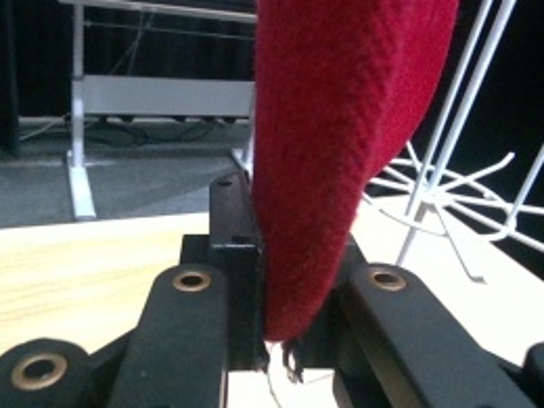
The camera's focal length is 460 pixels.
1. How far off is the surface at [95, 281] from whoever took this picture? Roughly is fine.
44 centimetres
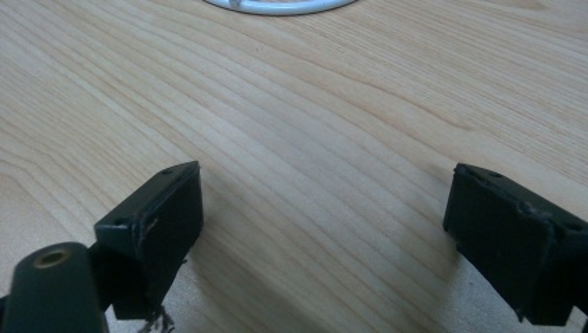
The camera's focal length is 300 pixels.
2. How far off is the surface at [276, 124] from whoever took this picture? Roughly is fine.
13 centimetres
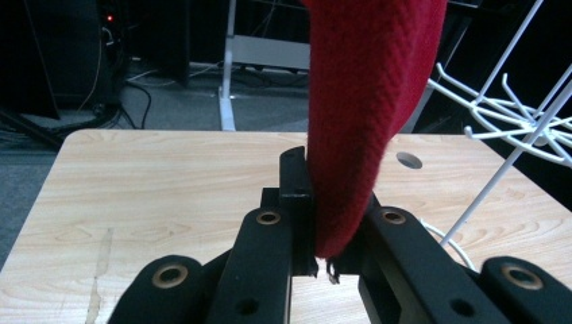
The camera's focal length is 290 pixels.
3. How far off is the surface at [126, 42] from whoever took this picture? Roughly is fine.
164 centimetres
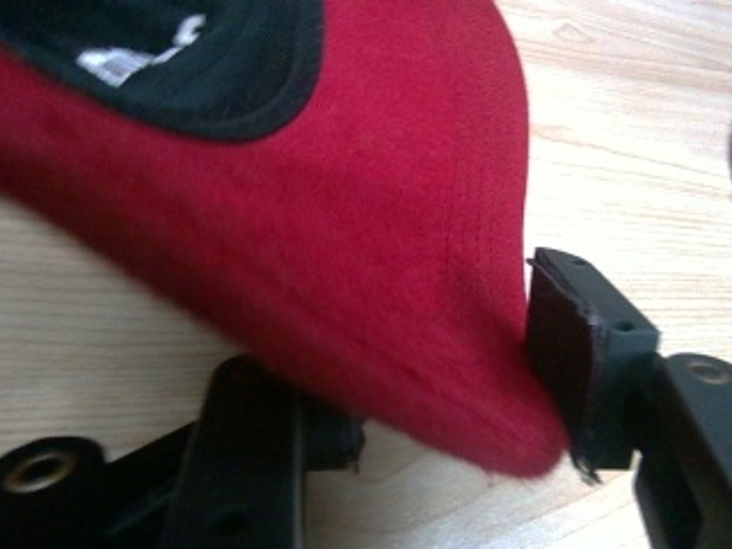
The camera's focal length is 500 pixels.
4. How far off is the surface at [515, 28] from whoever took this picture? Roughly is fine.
19 centimetres
